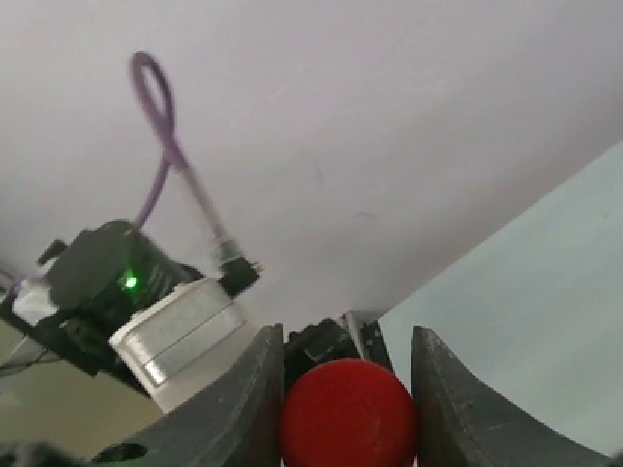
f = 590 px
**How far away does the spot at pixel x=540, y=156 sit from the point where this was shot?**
From where the picture was taken, the spot at pixel x=540, y=156 is about 82.1 centimetres away.

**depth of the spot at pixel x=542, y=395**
Relative to the camera, the spot at pixel x=542, y=395 sits at a depth of 58.5 centimetres.

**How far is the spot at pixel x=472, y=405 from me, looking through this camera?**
The estimated depth of the spot at pixel x=472, y=405 from the camera is 9.0 centimetres.

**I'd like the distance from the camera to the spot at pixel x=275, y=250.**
The camera is separated from the spot at pixel x=275, y=250 by 85.3 centimetres.

